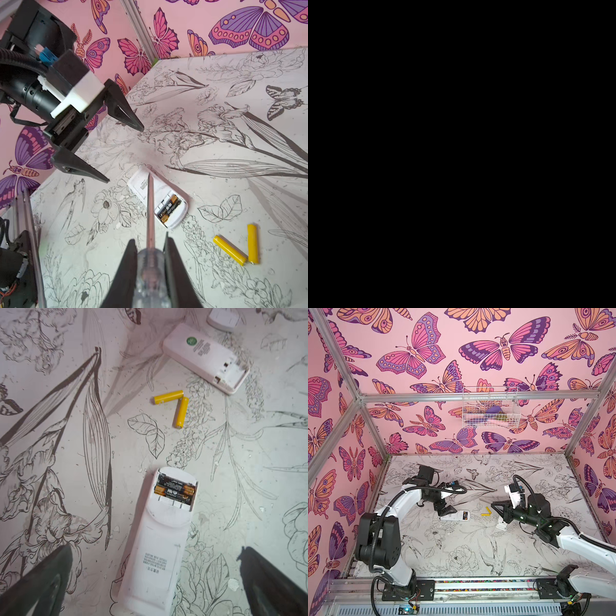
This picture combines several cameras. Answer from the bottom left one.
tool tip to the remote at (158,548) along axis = 6.7 cm
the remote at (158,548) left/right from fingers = 0.6 cm to the right
